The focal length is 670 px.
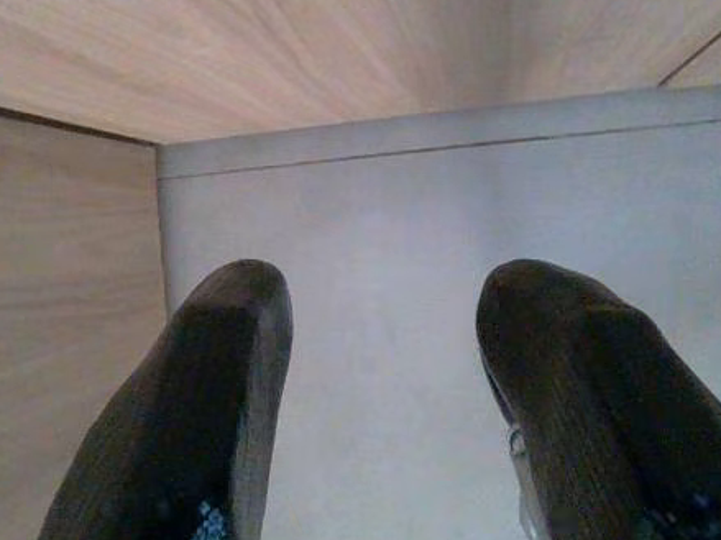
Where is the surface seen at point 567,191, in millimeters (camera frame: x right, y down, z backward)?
(206, -79, -667)

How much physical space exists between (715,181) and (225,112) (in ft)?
1.53

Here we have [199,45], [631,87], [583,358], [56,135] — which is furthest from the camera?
[631,87]

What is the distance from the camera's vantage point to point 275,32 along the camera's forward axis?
35.7cm

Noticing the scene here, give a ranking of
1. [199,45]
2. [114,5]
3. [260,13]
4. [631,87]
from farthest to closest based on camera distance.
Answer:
[631,87] → [199,45] → [260,13] → [114,5]

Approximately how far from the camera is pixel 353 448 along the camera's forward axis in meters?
0.74

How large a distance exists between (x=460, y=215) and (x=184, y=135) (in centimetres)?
29.5

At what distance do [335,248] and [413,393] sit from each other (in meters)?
0.17

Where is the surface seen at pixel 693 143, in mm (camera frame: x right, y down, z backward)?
(321, -122, -644)

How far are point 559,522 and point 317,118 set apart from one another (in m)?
0.60

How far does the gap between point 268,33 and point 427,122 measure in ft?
1.13

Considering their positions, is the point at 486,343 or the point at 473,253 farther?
the point at 473,253

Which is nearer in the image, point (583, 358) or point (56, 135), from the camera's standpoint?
point (583, 358)

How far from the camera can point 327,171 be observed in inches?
27.98

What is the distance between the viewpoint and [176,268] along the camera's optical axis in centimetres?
75.1

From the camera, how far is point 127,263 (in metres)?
0.66

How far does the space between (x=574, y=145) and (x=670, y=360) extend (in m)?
0.63

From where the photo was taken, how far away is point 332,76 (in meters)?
0.48

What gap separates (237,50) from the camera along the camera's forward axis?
0.39m

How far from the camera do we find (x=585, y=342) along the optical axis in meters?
0.07

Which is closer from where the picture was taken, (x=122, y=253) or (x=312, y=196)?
(x=122, y=253)

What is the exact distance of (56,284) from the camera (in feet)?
1.80

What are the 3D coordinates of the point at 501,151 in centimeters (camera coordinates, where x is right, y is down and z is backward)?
(14.2, -12.0, -67.4)
